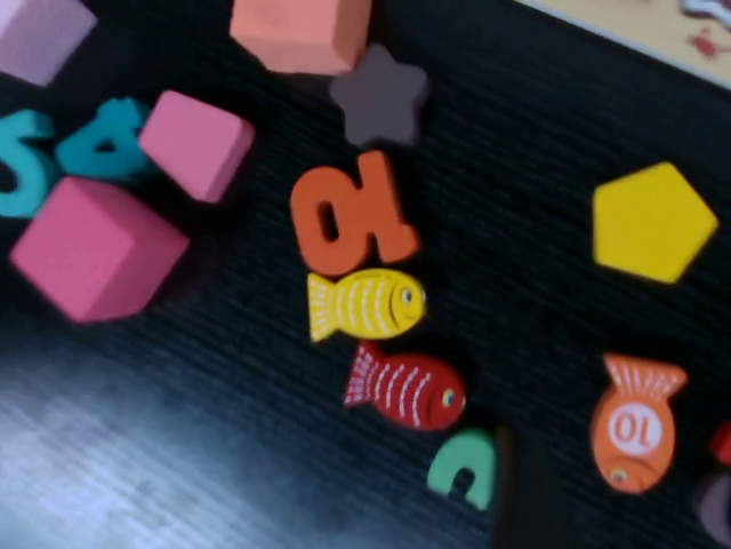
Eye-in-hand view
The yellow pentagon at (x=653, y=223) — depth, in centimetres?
22.6
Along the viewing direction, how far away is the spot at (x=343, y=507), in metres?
0.257
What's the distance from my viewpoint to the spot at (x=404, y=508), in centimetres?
25.1
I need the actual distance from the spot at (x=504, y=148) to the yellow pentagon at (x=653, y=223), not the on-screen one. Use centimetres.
5.5
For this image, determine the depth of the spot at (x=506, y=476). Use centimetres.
9.2
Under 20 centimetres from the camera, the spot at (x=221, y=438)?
No.
